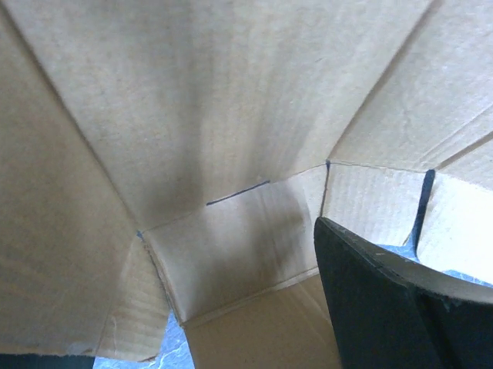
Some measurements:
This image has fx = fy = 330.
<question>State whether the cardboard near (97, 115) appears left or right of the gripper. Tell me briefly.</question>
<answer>From the hand's current position, the cardboard near (97, 115) is to the left.</answer>
